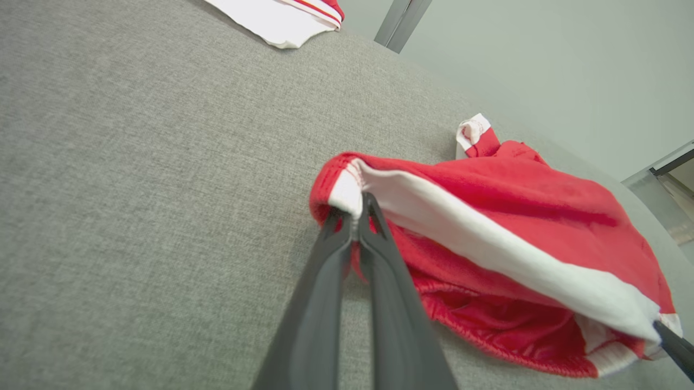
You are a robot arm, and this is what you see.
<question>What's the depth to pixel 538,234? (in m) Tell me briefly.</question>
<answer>From the viewpoint of this photo, pixel 538,234 is 0.138 m away.</answer>
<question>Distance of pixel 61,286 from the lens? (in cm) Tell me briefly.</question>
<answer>Pixel 61,286 is at a depth of 8.6 cm.</answer>
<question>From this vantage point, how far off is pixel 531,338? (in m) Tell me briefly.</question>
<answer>The distance from the camera to pixel 531,338 is 0.142 m.</answer>
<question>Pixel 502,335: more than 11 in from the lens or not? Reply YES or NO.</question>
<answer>NO.</answer>
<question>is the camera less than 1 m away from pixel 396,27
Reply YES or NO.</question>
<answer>YES.</answer>
